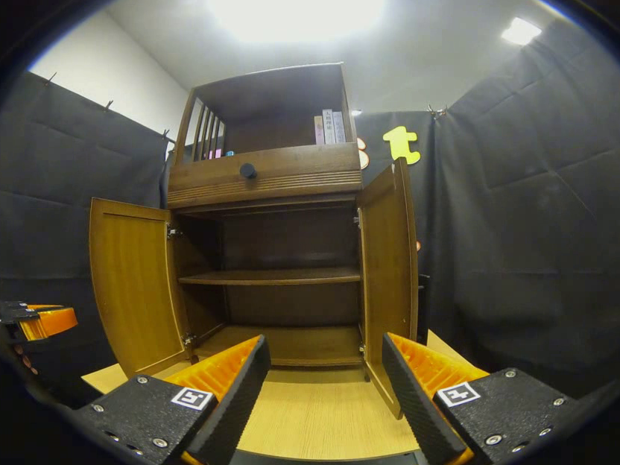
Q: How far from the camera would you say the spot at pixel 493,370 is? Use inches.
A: I'd estimate 22 inches.
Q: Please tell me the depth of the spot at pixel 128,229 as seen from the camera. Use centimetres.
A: I'd say 46 centimetres.
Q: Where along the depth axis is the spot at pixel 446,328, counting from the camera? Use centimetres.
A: Approximately 97 centimetres.
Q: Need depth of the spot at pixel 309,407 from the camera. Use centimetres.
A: About 46 centimetres from the camera.
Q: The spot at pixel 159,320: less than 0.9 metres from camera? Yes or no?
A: yes
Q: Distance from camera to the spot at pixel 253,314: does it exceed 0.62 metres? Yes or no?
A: yes
